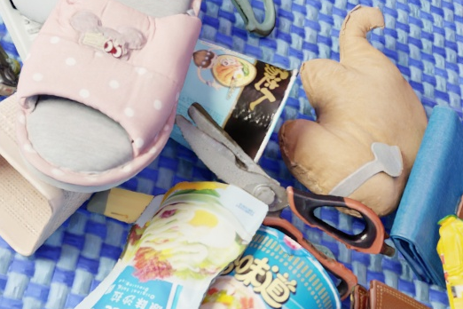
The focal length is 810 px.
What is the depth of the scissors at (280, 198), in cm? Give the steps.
Opposite edges: (177, 114), (357, 287)
True size across the line of sight ≈ 19.5 cm
Apparent size = √((357 − 177)² + (287 − 114)²) = 250 px
Depth = focal length × true size / apparent size = 810 × 19.5 / 250 = 63.2 cm
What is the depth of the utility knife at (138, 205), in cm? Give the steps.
Opposite edges: (87, 203), (328, 248)
True size across the line of sight ≈ 20.1 cm
Apparent size = √((328 − 87)² + (248 − 203)²) = 245 px
Depth = focal length × true size / apparent size = 810 × 20.1 / 245 = 66.5 cm
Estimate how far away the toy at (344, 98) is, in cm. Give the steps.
Opposite edges: (378, 8), (313, 193)
True size across the line of sight ≈ 18.3 cm
Apparent size = √((378 − 313)² + (193 − 8)²) = 196 px
Depth = focal length × true size / apparent size = 810 × 18.3 / 196 = 75.6 cm
